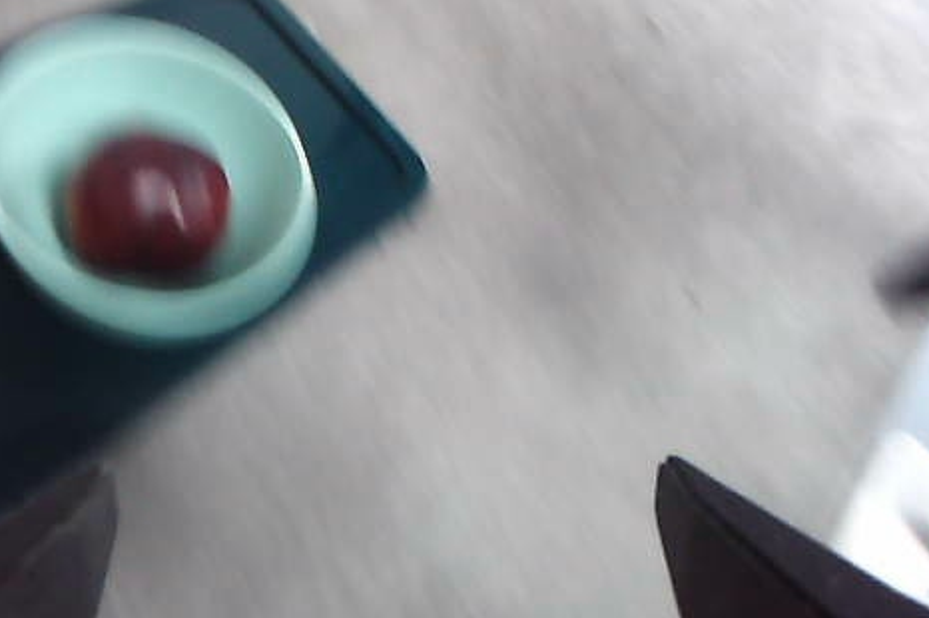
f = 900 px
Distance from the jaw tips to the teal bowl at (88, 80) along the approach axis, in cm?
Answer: 26.6cm
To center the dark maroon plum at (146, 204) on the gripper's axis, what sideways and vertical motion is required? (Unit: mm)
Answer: left 94mm, then down 26mm
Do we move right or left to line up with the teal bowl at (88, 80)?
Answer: left
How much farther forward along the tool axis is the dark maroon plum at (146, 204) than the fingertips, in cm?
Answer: 22.8cm
